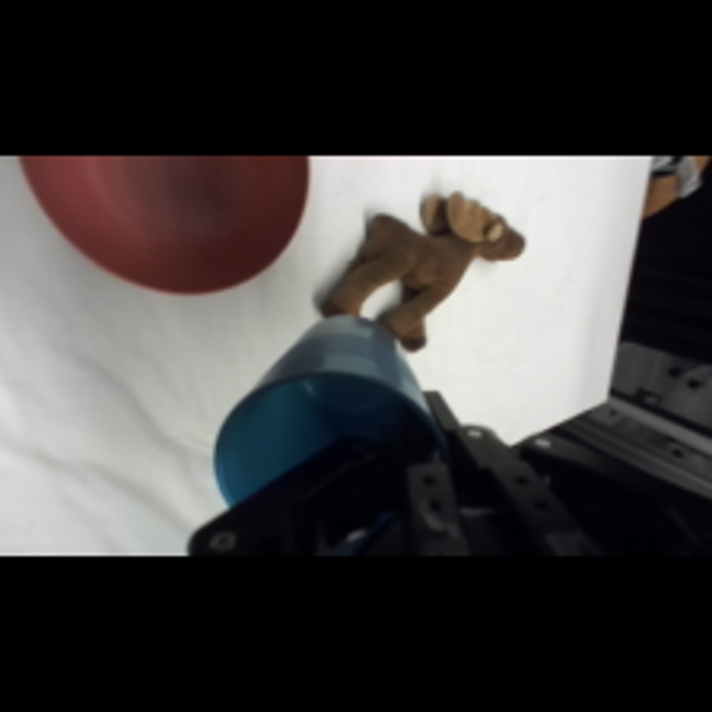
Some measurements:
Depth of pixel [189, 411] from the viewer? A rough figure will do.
~37 cm
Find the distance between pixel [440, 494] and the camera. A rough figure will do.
~9 cm
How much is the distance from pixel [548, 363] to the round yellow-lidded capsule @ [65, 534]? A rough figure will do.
can't see any round yellow-lidded capsule
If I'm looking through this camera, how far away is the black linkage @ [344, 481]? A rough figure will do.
~11 cm
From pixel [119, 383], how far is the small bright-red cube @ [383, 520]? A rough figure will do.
small bright-red cube not found
